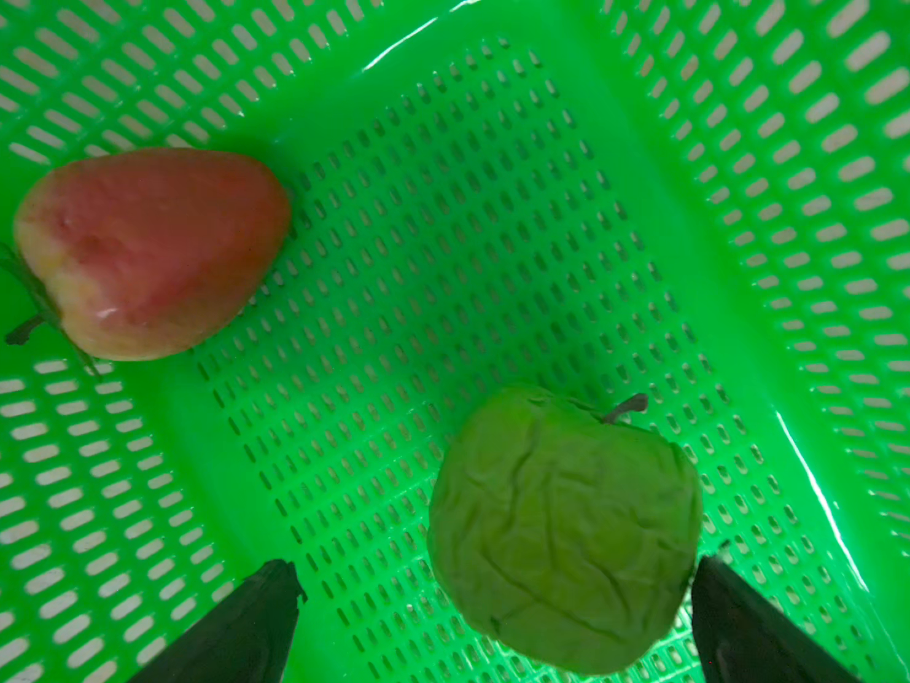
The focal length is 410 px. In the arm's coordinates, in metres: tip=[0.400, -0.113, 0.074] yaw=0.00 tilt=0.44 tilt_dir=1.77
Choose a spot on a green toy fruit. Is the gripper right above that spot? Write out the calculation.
Green toy fruit: pixel (565, 510)
Spot straight below the gripper: (484, 588)
Gap right in the image ≈ 0.017 m
Gap up in the image ≈ 0.020 m
Image right, in the arm's axes = (cos(yaw), sin(yaw)) = (cos(0.00), sin(0.00)) = (1.000, 0.000)
Image up, in the arm's axes = (-sin(yaw), cos(yaw)) = (0.000, 1.000)
Move = gap right × image right + gap up × image up = 0.017 × (1.000, 0.000) + 0.020 × (0.000, 1.000) = (0.017, 0.020) m
New position = tip + move = (0.400, -0.113) + (0.017, 0.020) = (0.417, -0.093) m
Length of the move = √(0.017² + 0.020²) = 0.026 m
Lined up (within 0.02 m)? 0.026 ≥ 0.02, so no
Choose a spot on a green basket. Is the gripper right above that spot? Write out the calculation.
Green basket: pixel (737, 208)
Spot straight below the gripper: (484, 588)
Gap right in the image ≈ 0.073 m
Gap up in the image ≈ 0.089 m
Image right, in the arm's axes = (cos(yaw), sin(yaw)) = (cos(0.00), sin(0.00)) = (1.000, 0.000)
Image up, in the arm's axes = (-sin(yaw), cos(yaw)) = (0.000, 1.000)
Move = gap right × image right + gap up × image up = 0.073 × (1.000, 0.000) + 0.089 × (0.000, 1.000) = (0.073, 0.089) m
New position = tip + move = (0.400, -0.113) + (0.073, 0.089) = (0.473, -0.024) m
Length of the move = √(0.073² + 0.089²) = 0.115 m
Lined up (within 0.02 m)? 0.115 ≥ 0.02, so no
